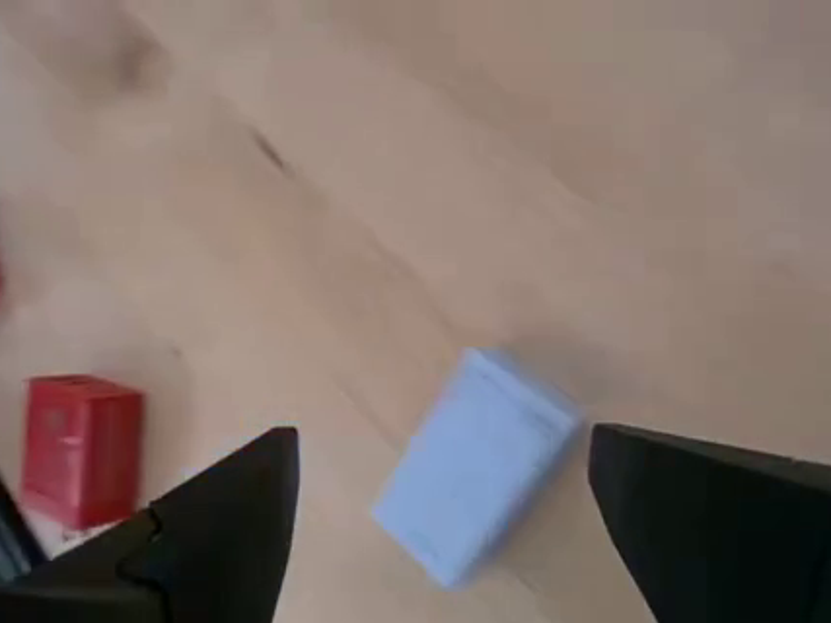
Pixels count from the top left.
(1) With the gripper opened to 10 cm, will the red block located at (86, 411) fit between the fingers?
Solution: yes
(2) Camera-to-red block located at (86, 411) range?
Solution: 25.2 cm
